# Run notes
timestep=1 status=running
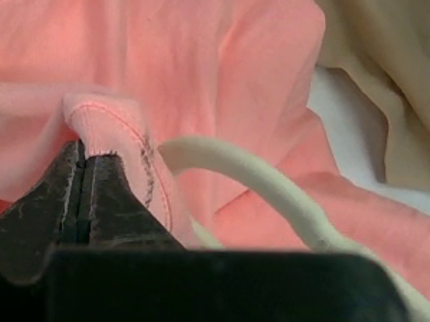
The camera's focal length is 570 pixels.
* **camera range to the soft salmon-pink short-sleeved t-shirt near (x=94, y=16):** 253 millimeters
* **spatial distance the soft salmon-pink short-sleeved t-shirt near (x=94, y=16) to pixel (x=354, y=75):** 175 millimeters
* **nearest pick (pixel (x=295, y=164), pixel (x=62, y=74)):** pixel (x=62, y=74)
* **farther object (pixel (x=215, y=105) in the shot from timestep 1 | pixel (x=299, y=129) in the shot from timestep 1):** pixel (x=299, y=129) in the shot from timestep 1
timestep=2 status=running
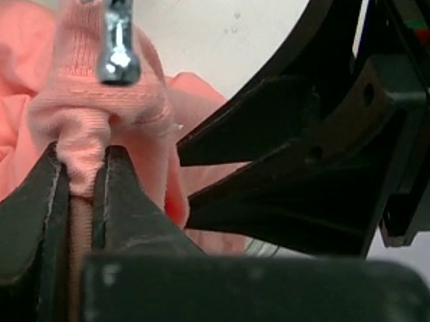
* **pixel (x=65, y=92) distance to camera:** 119 millimeters
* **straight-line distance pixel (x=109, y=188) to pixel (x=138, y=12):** 417 millimeters
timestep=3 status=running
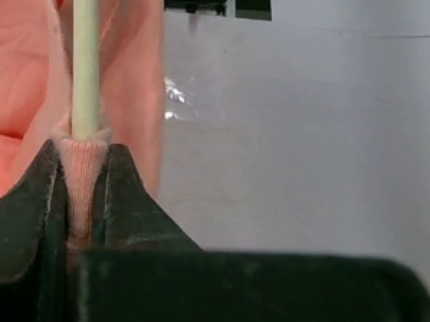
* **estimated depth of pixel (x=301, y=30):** 576 millimeters
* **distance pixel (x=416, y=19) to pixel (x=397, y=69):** 65 millimeters
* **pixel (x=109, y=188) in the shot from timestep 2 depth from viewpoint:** 108 millimeters
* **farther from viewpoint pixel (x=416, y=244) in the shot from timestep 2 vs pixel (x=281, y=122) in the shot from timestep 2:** pixel (x=416, y=244) in the shot from timestep 2
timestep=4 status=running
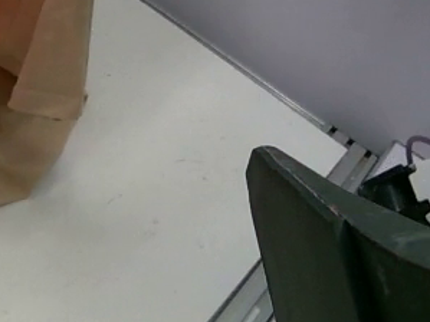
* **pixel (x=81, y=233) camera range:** 577 millimeters
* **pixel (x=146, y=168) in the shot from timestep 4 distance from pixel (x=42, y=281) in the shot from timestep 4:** 196 millimeters
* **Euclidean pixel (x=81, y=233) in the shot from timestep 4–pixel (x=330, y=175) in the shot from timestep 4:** 370 millimeters
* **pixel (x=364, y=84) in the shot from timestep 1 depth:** 360 millimeters
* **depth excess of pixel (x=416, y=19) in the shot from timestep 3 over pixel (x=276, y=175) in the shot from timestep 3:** 80 millimeters
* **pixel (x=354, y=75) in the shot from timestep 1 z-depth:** 359 millimeters
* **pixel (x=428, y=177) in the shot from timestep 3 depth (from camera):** 551 millimeters
